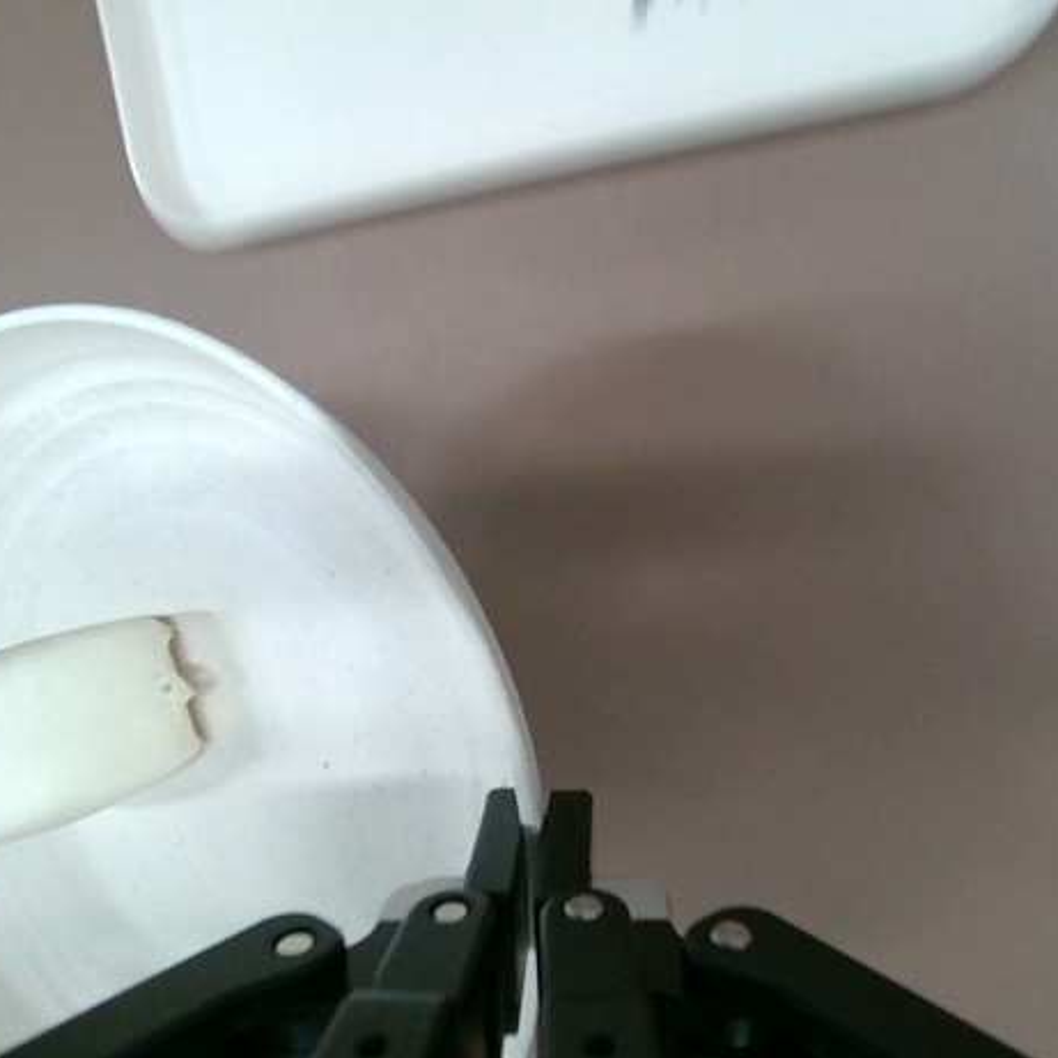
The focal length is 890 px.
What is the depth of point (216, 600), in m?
0.185
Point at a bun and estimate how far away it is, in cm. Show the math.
Pixel: (49, 735)
Edges: (15, 648), (72, 820)
Span in the image = √((72 − 15)² + (820 − 648)²) = 181 px
Physical span ≈ 3.7 cm
Distance from the camera = focal length × physical span ÷ span in the image = 890 × 3.7 ÷ 181 = 18.2 cm
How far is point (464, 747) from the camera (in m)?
0.174
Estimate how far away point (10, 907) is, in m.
0.208
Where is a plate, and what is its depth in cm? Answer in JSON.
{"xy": [203, 533], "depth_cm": 18.1}
